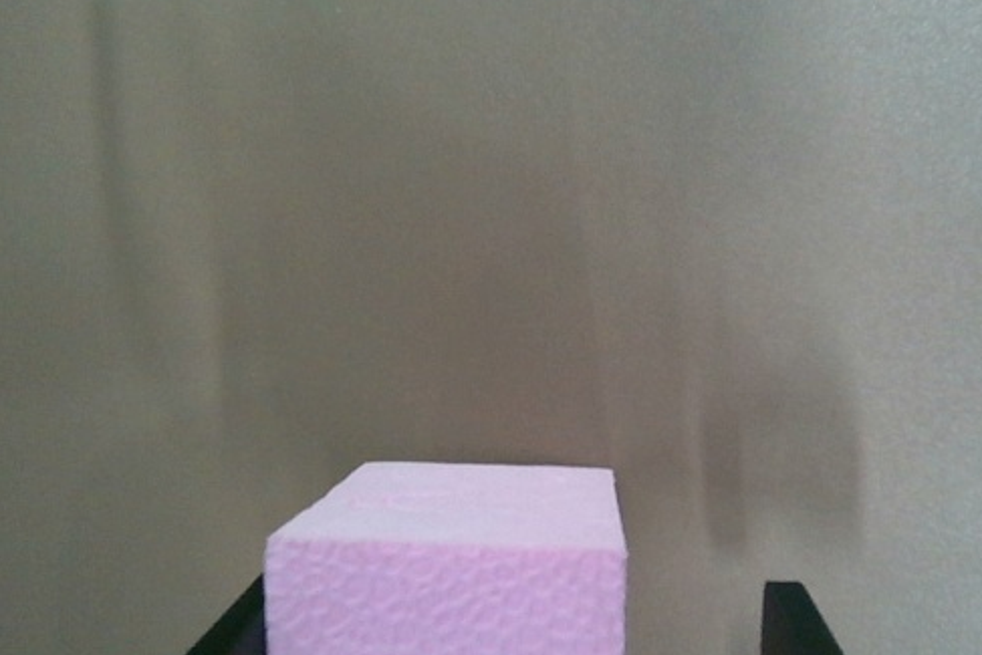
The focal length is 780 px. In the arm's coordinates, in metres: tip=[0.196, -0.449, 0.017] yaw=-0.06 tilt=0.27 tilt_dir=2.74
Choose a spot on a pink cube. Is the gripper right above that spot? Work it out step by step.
Pink cube: pixel (444, 641)
Going straight down, the gripper lands at: (534, 620)
Offset right in the image ≈ -0.002 m
Offset up in the image ≈ 0.011 m, ignoring height (the point only appears below the landing spot because of the viewpoint)
Image right, in the arm's axes = (cos(yaw), sin(yaw)) = (cos(-0.06), sin(-0.06)) = (0.998, -0.060)
Image up, in the arm's axes = (-sin(yaw), cos(yaw)) = (0.060, 0.998)
Move = offset right × image right + offset up × image up = -0.002 × (0.998, -0.060) + 0.011 × (0.060, 0.998) = (-0.001, 0.011) m
New position = tip + move = (0.196, -0.449) + (-0.001, 0.011) = (0.195, -0.438) m
Length of the move = √((-0.001)² + 0.011²) = 0.011 m
Lined up (within 0.02 m)? 0.011 < 0.02, so yes
